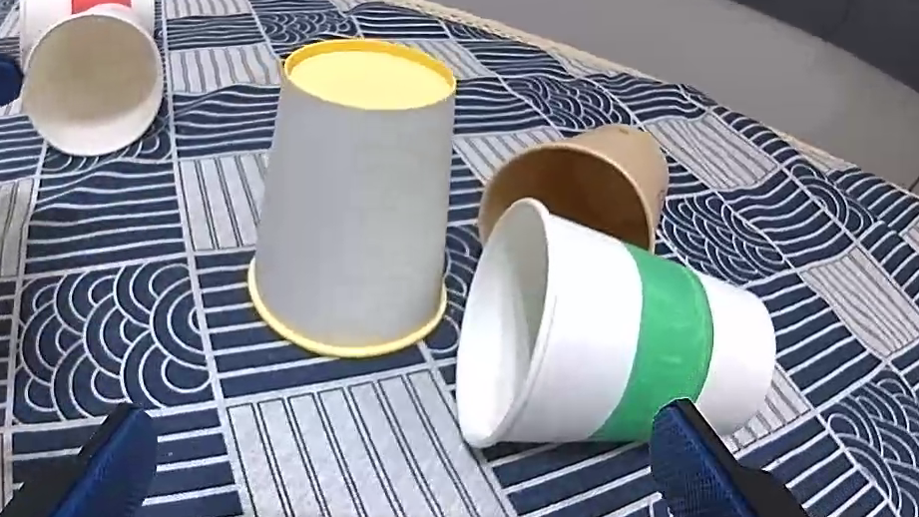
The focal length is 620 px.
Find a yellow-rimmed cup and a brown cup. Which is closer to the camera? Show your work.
Yellow-rimmed cup: pixel (344, 277), depth ≈ 19.4 cm
Brown cup: pixel (605, 179), depth ≈ 21.9 cm
Compare the depths: 19.4 < 21.9
Answer: yellow-rimmed cup
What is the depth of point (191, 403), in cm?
18.4
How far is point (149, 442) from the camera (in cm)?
10.7
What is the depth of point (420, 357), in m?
0.213
